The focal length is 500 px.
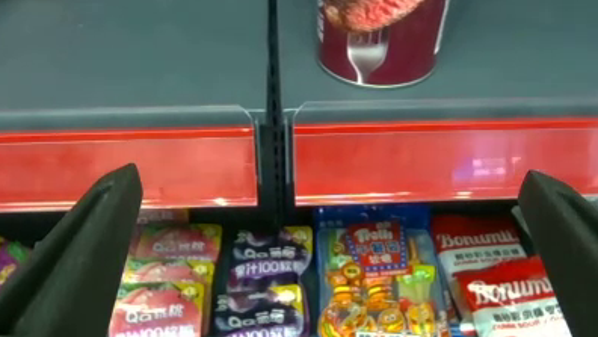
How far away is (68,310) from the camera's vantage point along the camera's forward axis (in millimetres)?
83

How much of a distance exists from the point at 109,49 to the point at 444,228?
527 mm

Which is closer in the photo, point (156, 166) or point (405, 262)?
point (156, 166)

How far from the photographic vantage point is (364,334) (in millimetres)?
541

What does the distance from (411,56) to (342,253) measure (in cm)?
40.8

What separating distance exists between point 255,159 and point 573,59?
7.17 inches

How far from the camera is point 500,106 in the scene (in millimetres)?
236

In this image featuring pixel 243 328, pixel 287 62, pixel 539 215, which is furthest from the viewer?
pixel 243 328

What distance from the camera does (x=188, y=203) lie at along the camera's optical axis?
0.239 meters

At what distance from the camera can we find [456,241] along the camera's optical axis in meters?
0.658

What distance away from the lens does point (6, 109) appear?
23.6cm

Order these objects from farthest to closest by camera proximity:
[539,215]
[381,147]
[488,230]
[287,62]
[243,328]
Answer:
[488,230], [243,328], [287,62], [381,147], [539,215]

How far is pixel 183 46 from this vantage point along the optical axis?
0.926 feet

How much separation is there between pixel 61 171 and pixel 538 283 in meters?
0.548

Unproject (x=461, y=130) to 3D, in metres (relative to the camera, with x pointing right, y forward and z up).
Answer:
(0.076, 0.231, 0.017)

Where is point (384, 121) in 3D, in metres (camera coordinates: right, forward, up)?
(0.040, 0.232, 0.021)

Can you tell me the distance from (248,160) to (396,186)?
0.236ft

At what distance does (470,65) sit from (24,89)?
230 millimetres

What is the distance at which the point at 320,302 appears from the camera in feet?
1.865

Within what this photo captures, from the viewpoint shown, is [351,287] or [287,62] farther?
[351,287]

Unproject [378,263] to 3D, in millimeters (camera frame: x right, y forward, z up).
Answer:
(99, 603, -119)

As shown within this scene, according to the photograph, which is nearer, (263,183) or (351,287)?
(263,183)

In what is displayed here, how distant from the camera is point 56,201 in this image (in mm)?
237
